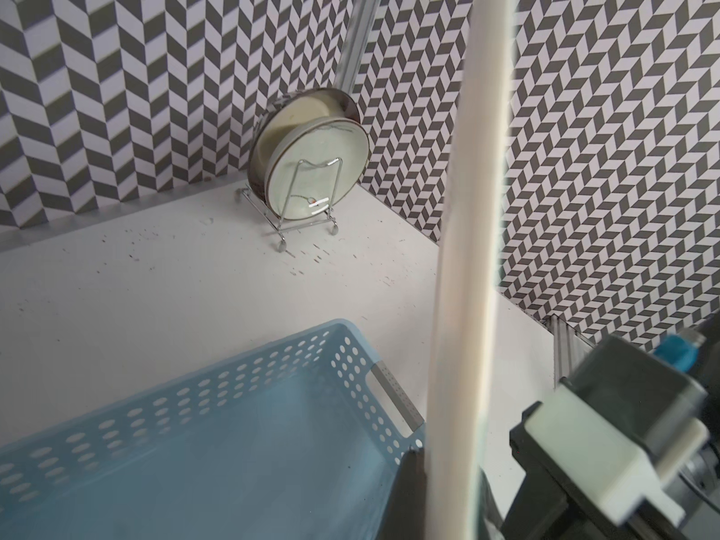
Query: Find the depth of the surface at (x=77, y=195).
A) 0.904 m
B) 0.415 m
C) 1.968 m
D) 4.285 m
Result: B
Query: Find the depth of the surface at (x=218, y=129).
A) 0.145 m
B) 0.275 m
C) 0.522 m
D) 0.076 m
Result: C
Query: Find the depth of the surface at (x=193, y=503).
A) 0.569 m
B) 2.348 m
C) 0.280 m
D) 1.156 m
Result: C
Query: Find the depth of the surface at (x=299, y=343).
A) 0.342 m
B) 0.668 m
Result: A
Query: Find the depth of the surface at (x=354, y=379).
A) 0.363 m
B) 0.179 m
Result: A
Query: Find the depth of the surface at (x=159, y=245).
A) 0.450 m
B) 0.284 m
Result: A
